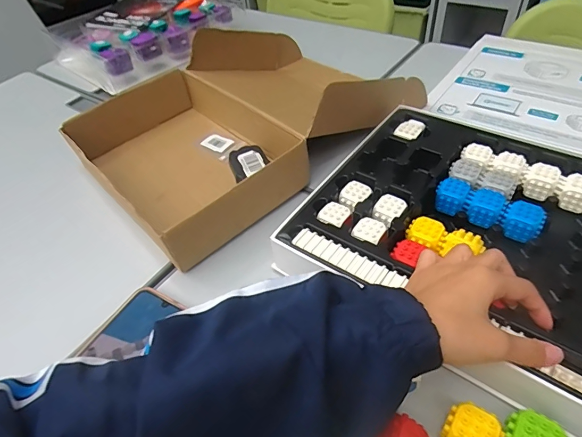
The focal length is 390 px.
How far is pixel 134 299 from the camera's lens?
1.358ft

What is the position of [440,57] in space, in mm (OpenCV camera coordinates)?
(298, -320, 782)

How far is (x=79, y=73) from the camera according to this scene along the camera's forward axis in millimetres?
852

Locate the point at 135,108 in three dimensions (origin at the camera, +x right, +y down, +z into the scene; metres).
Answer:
(-0.241, -0.169, 0.606)

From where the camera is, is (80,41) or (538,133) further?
(80,41)

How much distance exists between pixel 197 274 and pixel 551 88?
0.611 m

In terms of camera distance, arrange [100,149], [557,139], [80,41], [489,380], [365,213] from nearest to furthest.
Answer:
[489,380] → [365,213] → [557,139] → [100,149] → [80,41]

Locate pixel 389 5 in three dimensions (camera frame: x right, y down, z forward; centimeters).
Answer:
(23.4, -50.5, 93.0)

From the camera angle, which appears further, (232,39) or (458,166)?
(232,39)

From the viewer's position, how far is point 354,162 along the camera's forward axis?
0.477 metres

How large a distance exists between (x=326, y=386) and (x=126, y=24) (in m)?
0.865

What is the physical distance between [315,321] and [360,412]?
0.210 ft

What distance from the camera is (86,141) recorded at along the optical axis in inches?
22.97

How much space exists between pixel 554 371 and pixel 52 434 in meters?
0.348

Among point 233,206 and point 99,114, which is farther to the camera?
point 99,114

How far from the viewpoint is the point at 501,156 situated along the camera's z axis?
18.47 inches

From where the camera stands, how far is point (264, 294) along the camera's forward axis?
30.1cm

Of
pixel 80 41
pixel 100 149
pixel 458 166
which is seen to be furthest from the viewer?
pixel 80 41

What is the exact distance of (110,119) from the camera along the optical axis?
588 millimetres

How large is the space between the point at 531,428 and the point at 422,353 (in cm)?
10.0

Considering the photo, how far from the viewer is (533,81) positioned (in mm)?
641

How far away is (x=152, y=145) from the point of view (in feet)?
2.050

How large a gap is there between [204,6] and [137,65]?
231 millimetres
